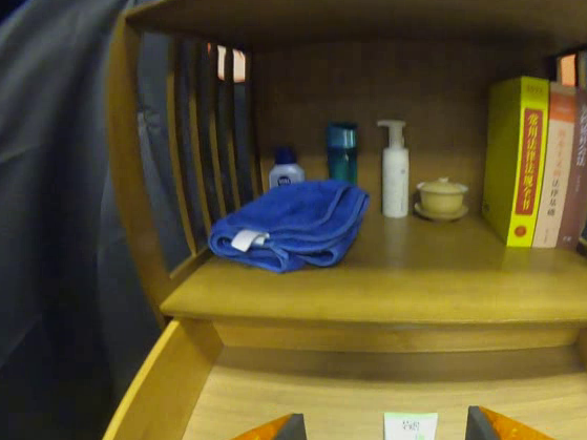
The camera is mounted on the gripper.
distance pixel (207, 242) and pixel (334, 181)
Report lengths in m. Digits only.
0.213

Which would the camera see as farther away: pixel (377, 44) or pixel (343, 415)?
pixel (377, 44)

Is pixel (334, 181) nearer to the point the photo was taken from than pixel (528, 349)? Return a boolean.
false

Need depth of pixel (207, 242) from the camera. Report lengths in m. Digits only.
0.504

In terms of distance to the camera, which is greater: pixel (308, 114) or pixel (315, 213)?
pixel (308, 114)

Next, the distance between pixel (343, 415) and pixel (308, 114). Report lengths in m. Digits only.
0.567

